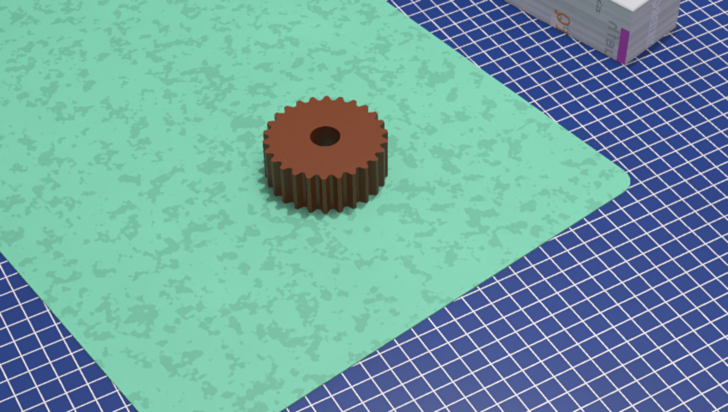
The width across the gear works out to 2.3 in.
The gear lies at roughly 25.8 in from the camera.
